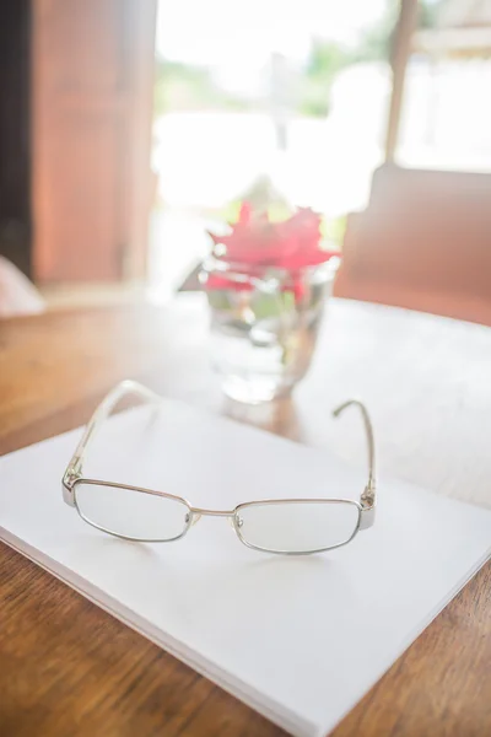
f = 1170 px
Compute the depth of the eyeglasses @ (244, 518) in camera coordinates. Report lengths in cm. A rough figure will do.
~51 centimetres
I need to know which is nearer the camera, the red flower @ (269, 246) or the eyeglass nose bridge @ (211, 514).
The eyeglass nose bridge
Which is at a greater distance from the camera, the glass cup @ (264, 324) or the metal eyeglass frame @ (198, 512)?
The glass cup
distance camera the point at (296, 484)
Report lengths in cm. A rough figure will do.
~57 centimetres
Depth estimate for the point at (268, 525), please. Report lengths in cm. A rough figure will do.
~51 centimetres
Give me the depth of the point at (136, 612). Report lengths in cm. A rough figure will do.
~47 centimetres
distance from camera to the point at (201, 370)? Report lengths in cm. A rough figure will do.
~78 centimetres
